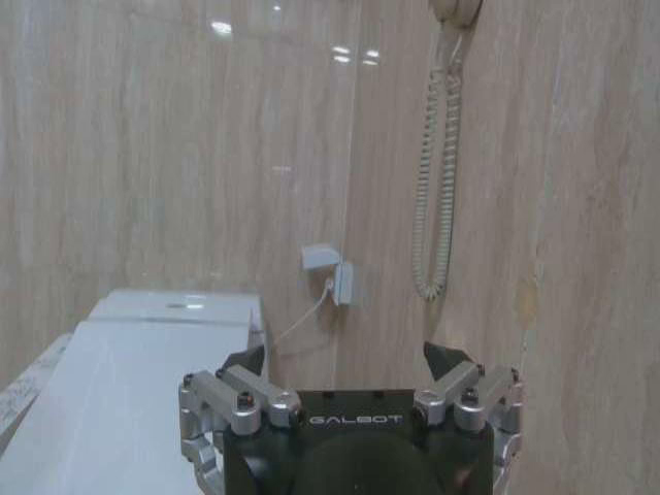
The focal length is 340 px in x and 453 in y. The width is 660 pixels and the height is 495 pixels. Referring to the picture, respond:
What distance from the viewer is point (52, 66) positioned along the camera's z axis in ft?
2.613

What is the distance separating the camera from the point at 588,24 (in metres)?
0.248

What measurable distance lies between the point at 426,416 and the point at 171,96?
0.919 m

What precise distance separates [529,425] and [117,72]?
3.269 ft

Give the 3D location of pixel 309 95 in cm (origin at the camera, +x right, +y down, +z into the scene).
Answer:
(-6.2, -32.7, 91.4)

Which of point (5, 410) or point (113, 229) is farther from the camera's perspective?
point (113, 229)

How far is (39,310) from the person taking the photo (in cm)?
82.2

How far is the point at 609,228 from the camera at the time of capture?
0.728 ft

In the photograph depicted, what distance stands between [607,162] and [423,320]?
28.9cm

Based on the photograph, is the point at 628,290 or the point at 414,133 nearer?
the point at 628,290

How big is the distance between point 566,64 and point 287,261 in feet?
2.455

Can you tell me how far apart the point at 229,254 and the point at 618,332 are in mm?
830

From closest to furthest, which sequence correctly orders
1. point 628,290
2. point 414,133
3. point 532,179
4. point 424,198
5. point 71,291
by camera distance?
1. point 628,290
2. point 532,179
3. point 424,198
4. point 414,133
5. point 71,291

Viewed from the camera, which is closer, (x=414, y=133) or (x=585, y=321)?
(x=585, y=321)

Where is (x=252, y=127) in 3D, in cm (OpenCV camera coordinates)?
(-21.3, -25.3, 88.4)

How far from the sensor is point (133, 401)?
0.531 meters

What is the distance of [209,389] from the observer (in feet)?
0.439

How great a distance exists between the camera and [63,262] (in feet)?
2.710

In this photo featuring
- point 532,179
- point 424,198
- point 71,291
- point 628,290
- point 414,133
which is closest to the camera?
point 628,290

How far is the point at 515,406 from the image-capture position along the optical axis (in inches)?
5.80

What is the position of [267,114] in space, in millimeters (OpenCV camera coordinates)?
(-173, -279, 890)

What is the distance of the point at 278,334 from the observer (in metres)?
0.939

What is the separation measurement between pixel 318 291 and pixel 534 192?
0.710 m
